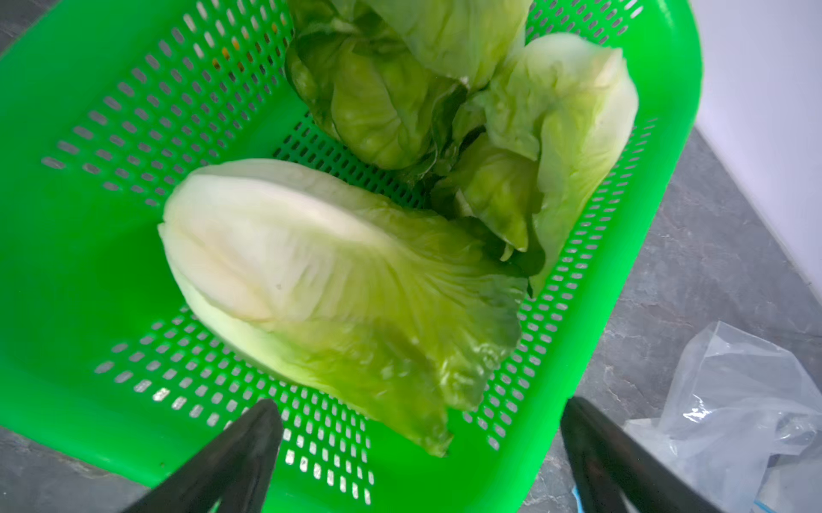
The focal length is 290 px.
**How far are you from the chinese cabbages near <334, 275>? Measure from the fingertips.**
Approximately 0.064 m

